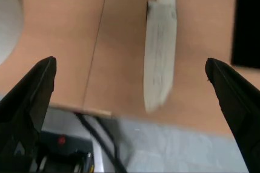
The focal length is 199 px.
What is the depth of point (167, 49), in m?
0.309
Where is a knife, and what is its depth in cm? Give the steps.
Pixel: (160, 50)
Edge pixels: (146, 34), (176, 36)
Span in the image = √((176 − 146)² + (36 − 34)²) = 30 px
Actual span ≈ 4.7 cm
Distance = focal length × actual span ÷ span in the image = 199 × 4.7 ÷ 30 = 31.2 cm
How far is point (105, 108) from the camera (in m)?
0.306
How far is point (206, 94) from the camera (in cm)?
29.8
